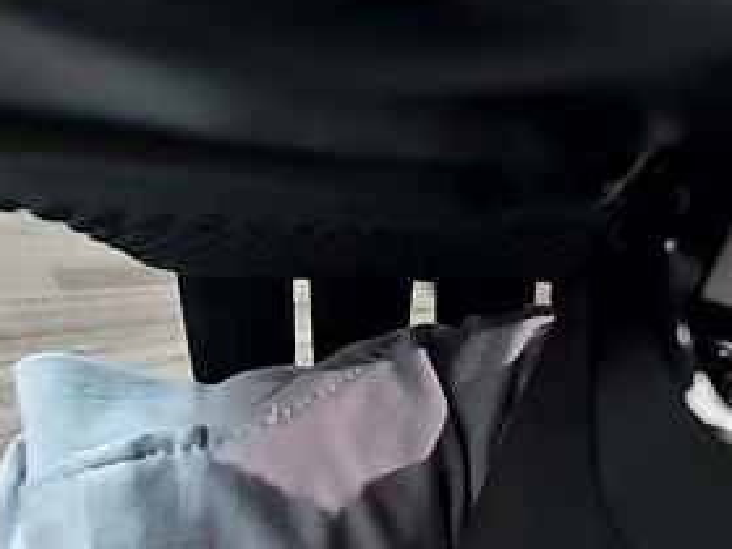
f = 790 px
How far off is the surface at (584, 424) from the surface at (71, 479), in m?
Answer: They're about 0.055 metres apart.
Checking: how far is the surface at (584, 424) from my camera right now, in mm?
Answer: 72 millimetres.
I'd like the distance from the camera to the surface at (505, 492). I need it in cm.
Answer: I'd estimate 7.9 centimetres.
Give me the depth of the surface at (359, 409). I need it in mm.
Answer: The depth is 87 millimetres.
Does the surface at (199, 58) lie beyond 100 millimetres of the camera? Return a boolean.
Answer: false
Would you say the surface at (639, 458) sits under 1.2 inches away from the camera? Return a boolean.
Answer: false
